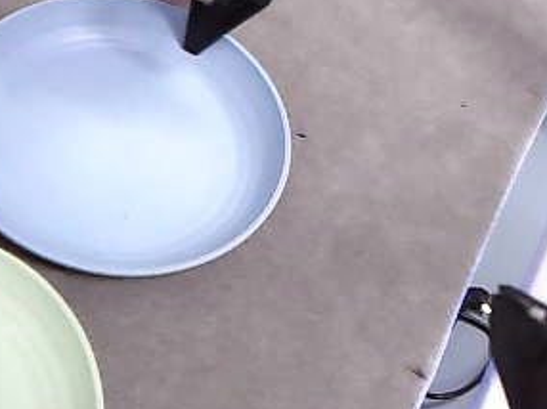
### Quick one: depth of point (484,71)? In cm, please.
62.4 centimeters

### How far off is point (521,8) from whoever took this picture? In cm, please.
67.6 centimeters

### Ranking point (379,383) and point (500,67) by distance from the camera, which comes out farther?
point (500,67)

